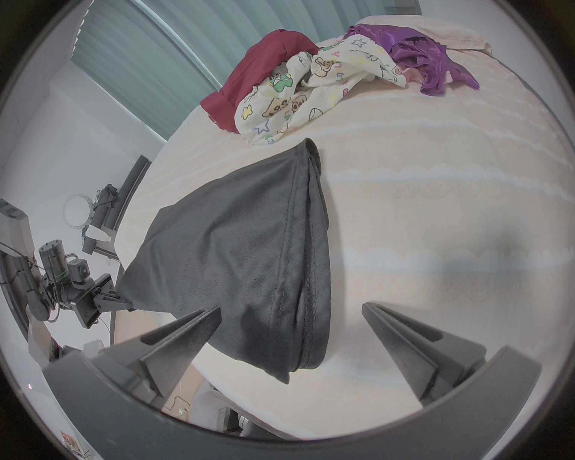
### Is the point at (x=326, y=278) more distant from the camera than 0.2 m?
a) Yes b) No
b

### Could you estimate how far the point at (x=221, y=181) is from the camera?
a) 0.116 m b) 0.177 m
b

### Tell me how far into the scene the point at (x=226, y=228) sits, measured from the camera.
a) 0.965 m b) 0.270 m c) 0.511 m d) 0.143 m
d

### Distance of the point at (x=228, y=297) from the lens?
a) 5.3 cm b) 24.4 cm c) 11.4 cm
c

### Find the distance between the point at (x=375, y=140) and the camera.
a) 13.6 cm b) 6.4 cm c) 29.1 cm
a

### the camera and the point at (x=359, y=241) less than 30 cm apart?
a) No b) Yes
b

